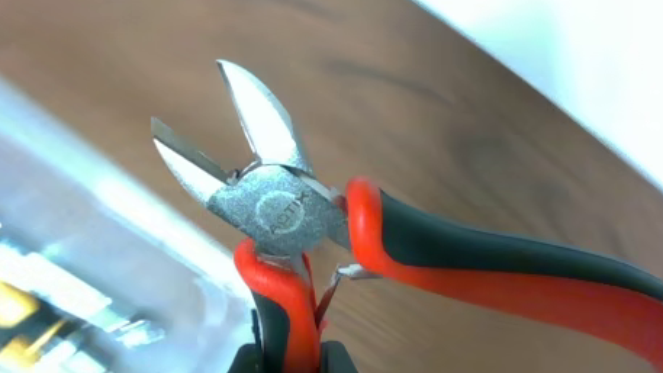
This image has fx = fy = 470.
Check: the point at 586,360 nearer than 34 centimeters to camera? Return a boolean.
false
